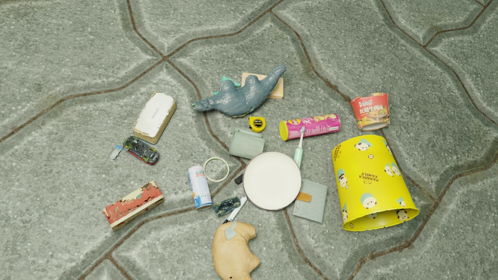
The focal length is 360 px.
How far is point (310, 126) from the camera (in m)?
1.236
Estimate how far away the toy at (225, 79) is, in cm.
130.2
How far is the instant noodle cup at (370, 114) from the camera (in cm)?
131.1
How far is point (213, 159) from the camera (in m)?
1.169
